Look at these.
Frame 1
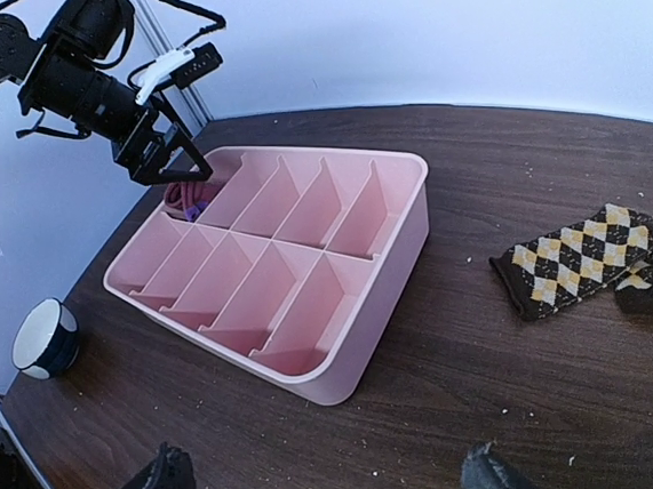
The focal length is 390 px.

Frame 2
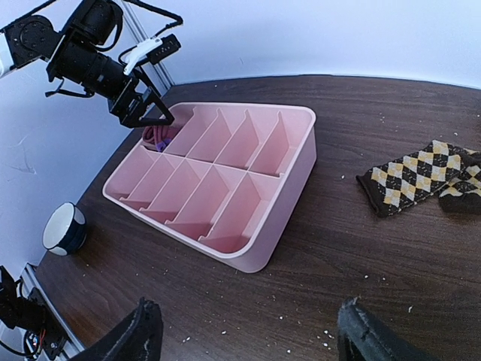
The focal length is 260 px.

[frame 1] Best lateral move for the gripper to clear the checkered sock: left.
